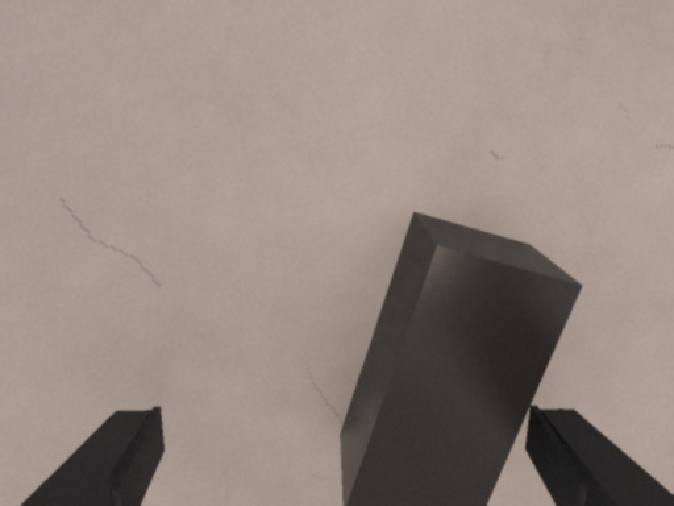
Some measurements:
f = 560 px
Is the gap between the camera and the block at [450, 366] smaller than 0.05 metres?
no
depth from camera for point [228, 471]
Report lengths in meters. Digits only.
0.119
distance camera point [174, 269]
Report lengths in meters. Digits only.
0.106
Estimate the true distance between point [502, 162] and the block at [450, 366]. Report lengths in meters. Digits only.
0.039
How much distance lies between point [182, 191] and point [371, 331], point to point? Report lengths in meters. Digits only.
0.045
